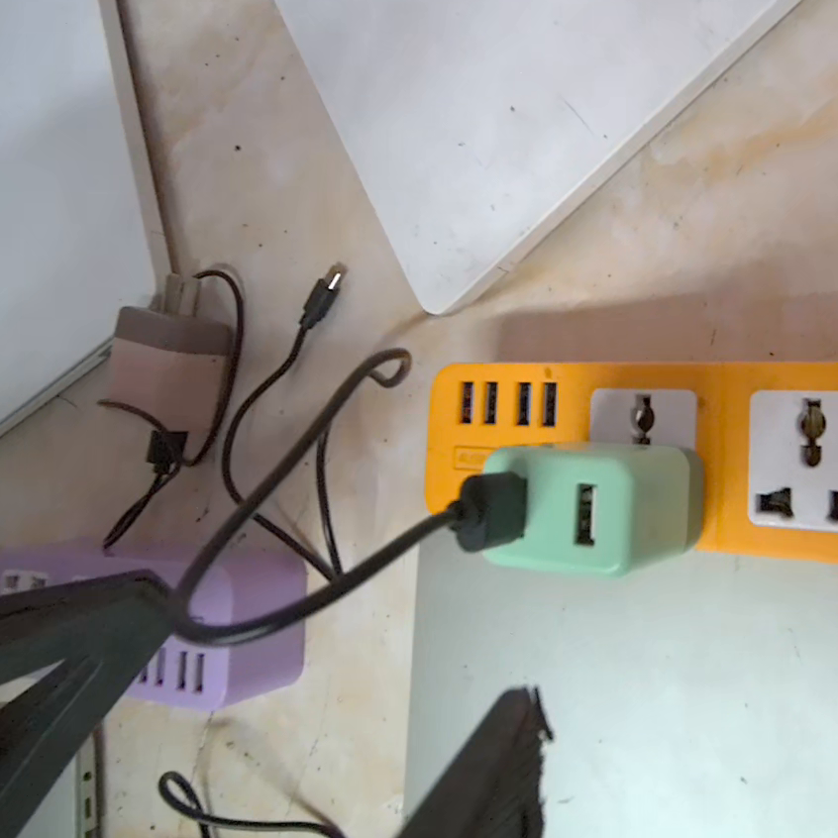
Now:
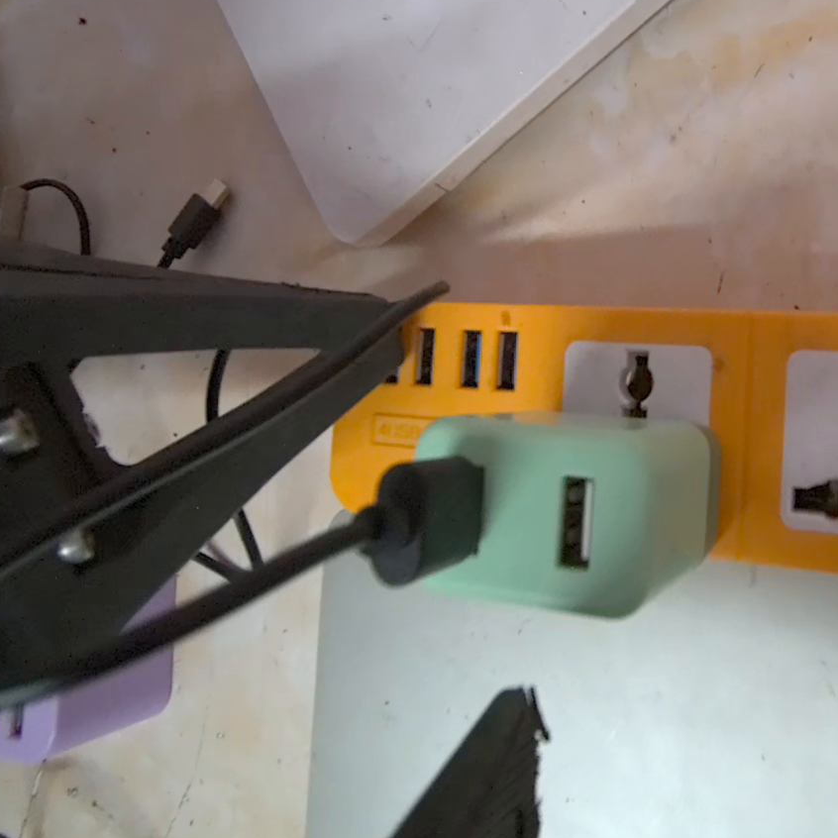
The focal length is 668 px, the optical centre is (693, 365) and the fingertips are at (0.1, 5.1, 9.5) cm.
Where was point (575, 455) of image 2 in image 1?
[585, 468]
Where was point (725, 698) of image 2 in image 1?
[718, 660]
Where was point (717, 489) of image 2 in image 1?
[699, 496]
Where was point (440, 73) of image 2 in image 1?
[500, 184]
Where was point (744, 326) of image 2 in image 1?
[718, 373]
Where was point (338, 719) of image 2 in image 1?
[429, 682]
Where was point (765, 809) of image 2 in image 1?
[749, 747]
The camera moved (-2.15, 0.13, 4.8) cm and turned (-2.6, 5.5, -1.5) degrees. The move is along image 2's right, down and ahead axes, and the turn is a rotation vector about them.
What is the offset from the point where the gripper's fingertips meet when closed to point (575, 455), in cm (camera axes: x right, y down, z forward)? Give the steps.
Same point in image 1: (585, 468)
Lens distortion: small
Without the rotation = (585, 468) rotated by (2.6, -5.5, 1.5) degrees = (516, 435)
Shift in x = 516 − 575 = -59 px
Pixels from centre = 516 − 693 = -177 px
Depth = (focal length × move right − pixels from centre × move ahead) / shift = (668 × (-2.15) − (-177) × 4.8) / (-59) = (-1436.2 − (-849.6)) / (-59) = -586.6 / (-59) = 9.9 cm
Right of the camera = (x − centre x) × depth / focal length = (575 − 693) × 9.9 / 668 = -1.7 cm
Down from the camera = (y − centre y) × depth / focal length = (455 − 365) × 9.9 / 668 = 1.3 cm
From the fingertips = (right, down, depth) − fingertips = (-1.7, 1.3, 9.9) − (0.1, 5.1, 9.5) = (-1.8, -3.8, 0.4) cm
Between the fingers? no
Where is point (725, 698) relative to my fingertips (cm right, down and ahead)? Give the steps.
Same point in image 1: (718, 660)
Lens distortion: small
Without the rotation = (718, 660) rotated by (2.6, -5.5, 1.5) degrees = (647, 625)
Shift in x = 647 − 725 = -78 px
Pixels from centre = 647 − 693 = -46 px
Depth = (focal length × move right − pixels from centre × move ahead) / shift = (668 × (-2.15) − (-46) × 4.8) / (-78) = (-1436.2 − (-220.8)) / (-78) = -1215.4 / (-78) = 15.6 cm
Right of the camera ≈ 0.7 cm
Down from the camera ≈ 7.3 cm
From the fingertips = (right, down, depth) − fingertips = (0.7, 7.3, 15.6) − (0.1, 5.1, 9.5) = (0.6, 2.2, 6.1) cm
Between the fingers? no
